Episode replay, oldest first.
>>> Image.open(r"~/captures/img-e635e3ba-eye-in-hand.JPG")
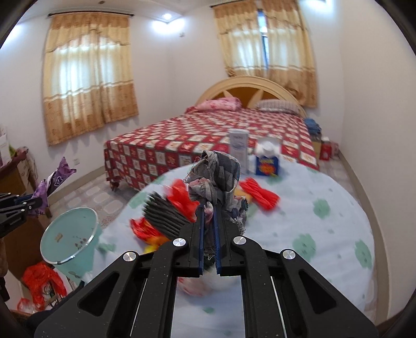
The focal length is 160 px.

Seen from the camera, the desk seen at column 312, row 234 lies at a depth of 0.234 metres.
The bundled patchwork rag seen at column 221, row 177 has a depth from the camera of 0.122 metres.
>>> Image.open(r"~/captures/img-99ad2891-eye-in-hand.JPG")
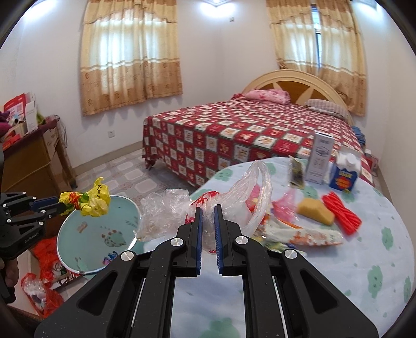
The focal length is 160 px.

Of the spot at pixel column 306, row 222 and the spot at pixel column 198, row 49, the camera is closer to the spot at pixel column 306, row 222.
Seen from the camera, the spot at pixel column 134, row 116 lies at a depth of 2.001 metres.
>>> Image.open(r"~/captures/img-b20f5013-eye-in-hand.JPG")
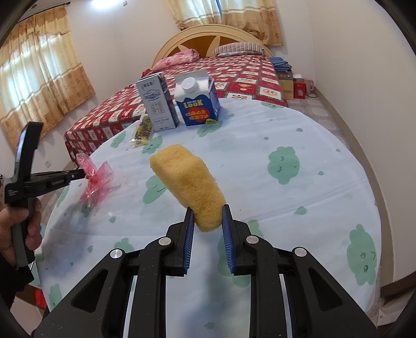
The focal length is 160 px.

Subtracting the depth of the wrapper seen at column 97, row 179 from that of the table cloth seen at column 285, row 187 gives -0.073 metres.
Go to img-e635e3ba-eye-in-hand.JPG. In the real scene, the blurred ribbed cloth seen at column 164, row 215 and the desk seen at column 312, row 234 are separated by 0.262 metres, point to point.
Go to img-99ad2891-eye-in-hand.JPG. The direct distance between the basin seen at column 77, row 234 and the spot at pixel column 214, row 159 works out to 0.731 metres.
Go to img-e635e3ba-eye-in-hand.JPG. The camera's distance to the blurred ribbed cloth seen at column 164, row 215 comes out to 0.193 metres.
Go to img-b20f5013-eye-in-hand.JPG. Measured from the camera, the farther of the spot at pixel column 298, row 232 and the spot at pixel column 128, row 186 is the spot at pixel column 128, row 186.
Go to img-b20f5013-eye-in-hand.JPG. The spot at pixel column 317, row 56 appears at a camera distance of 1.339 metres.
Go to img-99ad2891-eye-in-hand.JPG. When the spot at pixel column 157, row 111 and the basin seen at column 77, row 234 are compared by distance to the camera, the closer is the basin seen at column 77, row 234.
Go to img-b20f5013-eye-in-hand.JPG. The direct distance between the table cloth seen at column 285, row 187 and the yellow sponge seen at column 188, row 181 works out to 0.118 metres.
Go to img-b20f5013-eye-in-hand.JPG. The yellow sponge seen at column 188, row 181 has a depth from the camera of 0.117 metres.
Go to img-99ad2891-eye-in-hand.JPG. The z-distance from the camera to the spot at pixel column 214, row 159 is 0.876 metres.
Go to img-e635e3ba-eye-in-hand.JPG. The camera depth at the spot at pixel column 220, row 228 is 0.086 metres.
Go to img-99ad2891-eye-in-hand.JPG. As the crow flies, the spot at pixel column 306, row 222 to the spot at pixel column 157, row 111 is 2.388 metres.
